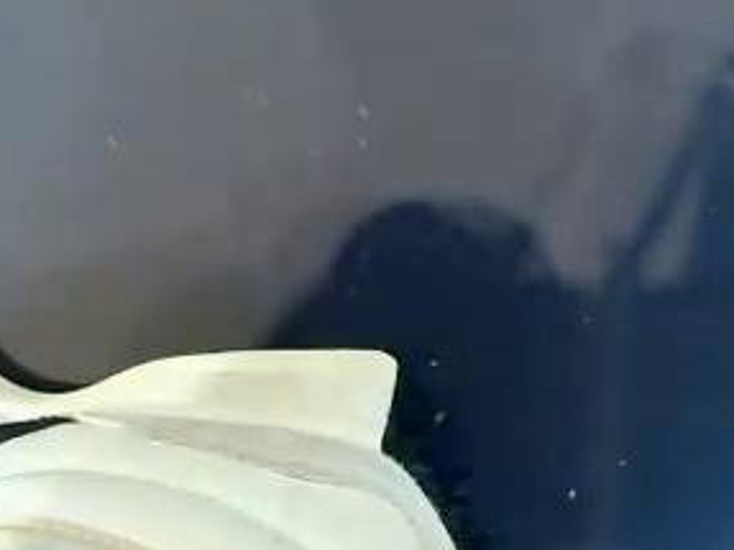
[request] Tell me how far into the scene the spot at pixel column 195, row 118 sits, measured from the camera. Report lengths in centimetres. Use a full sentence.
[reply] Relative to the camera, the spot at pixel column 195, row 118 sits at a depth of 16.1 centimetres.
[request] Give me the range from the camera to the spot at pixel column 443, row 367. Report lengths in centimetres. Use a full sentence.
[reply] The spot at pixel column 443, row 367 sits 15.3 centimetres from the camera.
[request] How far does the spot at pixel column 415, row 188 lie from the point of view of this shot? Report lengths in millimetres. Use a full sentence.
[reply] The depth of the spot at pixel column 415, row 188 is 157 millimetres.
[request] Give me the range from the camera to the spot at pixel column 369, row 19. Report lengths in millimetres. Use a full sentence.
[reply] The distance from the camera to the spot at pixel column 369, row 19 is 161 millimetres.
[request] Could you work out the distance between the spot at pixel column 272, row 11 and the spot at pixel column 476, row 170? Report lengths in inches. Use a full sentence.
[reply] The spot at pixel column 272, row 11 and the spot at pixel column 476, row 170 sit about 3.4 inches from each other.
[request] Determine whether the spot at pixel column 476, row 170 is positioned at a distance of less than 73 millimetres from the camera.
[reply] no
